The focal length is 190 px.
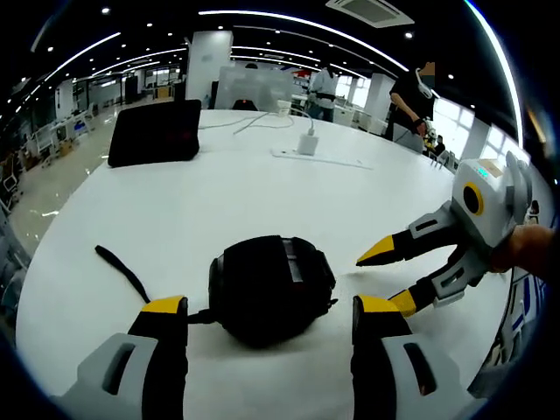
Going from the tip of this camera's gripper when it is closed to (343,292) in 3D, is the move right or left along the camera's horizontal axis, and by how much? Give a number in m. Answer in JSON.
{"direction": "right", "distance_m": 0.073}

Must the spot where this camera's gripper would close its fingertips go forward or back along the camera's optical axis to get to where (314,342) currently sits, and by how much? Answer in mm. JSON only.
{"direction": "forward", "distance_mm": 26}

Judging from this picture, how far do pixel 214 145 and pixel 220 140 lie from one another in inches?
1.69

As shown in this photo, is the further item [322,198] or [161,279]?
[322,198]

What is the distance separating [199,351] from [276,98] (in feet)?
3.855

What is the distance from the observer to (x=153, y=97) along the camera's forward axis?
12.106 ft

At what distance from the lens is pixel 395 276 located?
0.207 metres

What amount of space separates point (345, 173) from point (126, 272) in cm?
46.6

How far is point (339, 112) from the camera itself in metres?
3.311

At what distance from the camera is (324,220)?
0.274 m

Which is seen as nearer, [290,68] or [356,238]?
[356,238]

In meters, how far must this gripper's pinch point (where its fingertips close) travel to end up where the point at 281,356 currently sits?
0.071

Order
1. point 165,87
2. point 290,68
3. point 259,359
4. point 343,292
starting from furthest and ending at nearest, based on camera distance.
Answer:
point 290,68 → point 165,87 → point 343,292 → point 259,359

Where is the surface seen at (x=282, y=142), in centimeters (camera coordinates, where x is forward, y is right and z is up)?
(52.6, 2.1, 21.2)

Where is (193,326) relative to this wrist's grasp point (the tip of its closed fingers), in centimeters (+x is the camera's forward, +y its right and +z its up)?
(1.6, -7.7, -4.4)

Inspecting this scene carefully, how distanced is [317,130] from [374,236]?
2.045 ft

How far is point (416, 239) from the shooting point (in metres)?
0.145

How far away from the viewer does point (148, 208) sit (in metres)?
0.241

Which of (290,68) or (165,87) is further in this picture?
(290,68)

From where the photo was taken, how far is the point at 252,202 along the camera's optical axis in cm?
28.5

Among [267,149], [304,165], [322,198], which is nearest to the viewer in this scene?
[322,198]

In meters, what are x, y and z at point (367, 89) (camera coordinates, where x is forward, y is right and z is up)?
(4.598, 3.065, 4.116)

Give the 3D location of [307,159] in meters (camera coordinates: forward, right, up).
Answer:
(0.449, 0.082, 0.135)

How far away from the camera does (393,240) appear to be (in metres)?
0.169

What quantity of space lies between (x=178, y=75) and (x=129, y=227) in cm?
549.4

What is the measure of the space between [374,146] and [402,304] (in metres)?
0.862

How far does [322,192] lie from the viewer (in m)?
0.339
